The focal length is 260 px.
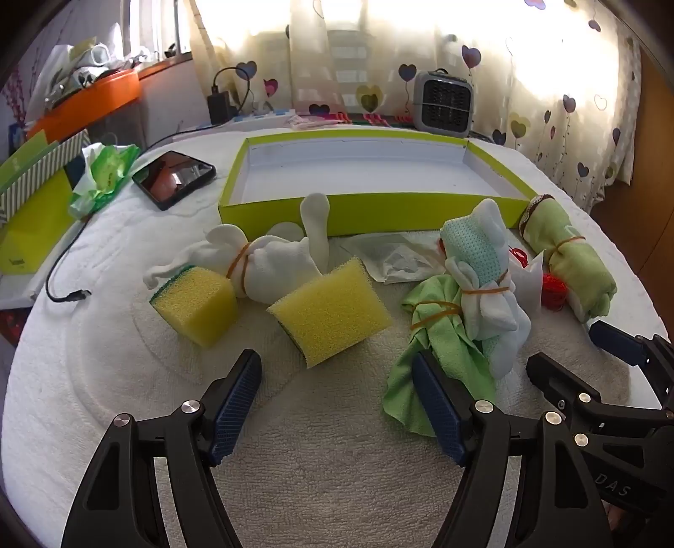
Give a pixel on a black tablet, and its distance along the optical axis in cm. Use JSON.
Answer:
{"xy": [173, 177], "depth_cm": 23.7}

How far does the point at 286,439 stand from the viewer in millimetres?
95

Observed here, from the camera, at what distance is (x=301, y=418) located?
10.2cm

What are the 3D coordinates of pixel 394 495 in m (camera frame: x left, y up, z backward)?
(-0.024, -0.085, -0.079)

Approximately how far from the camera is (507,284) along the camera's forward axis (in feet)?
0.332

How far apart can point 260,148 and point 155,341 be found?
0.220m

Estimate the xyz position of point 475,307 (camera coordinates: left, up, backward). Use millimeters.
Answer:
(-62, -9, -103)

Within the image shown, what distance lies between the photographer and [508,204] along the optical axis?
0.572ft

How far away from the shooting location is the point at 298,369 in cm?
11.7

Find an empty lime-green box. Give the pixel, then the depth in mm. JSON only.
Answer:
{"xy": [379, 211], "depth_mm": 165}

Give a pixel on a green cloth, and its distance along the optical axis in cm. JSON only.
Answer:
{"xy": [438, 350], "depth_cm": 10.7}

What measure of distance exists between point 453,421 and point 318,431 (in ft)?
0.186

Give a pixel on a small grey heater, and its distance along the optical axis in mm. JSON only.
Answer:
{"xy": [445, 103], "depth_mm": 362}

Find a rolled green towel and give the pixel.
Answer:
[577,266]

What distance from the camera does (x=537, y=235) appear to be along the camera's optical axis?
0.545ft

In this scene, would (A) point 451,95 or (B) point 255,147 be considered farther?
(A) point 451,95

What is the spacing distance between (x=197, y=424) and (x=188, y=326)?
45 millimetres

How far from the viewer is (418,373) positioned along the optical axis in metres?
0.104

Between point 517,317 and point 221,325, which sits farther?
point 221,325

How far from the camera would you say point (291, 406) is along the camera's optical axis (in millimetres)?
106

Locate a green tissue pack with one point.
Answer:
(105, 177)

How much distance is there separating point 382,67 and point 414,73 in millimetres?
72

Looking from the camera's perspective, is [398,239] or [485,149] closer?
[398,239]
